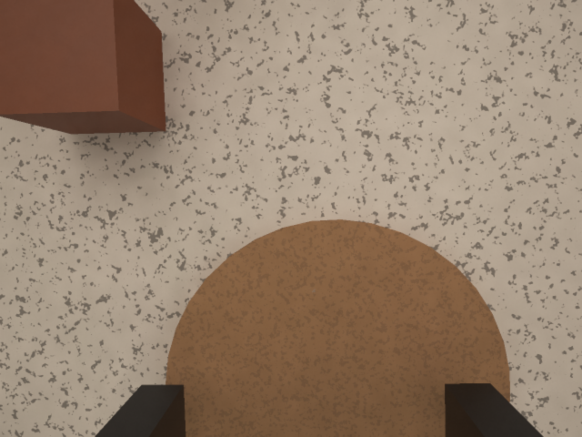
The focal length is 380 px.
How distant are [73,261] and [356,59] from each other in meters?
0.10

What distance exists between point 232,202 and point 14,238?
66mm

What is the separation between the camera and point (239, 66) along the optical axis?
0.11m

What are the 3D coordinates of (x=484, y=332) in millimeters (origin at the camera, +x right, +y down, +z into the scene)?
(54, 32, 105)

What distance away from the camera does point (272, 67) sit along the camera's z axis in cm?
10.6

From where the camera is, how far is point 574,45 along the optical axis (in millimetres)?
103

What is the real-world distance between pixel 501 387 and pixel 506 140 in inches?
2.73

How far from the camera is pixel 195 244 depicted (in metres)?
0.11

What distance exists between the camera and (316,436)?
0.11 m

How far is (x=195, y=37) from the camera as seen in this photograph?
0.11 meters

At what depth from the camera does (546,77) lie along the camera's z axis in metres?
0.10

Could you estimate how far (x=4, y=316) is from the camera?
114 mm

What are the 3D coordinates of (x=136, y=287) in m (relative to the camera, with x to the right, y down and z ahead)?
(-0.046, 0.020, 0.112)

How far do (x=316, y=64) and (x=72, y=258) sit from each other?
0.09 metres
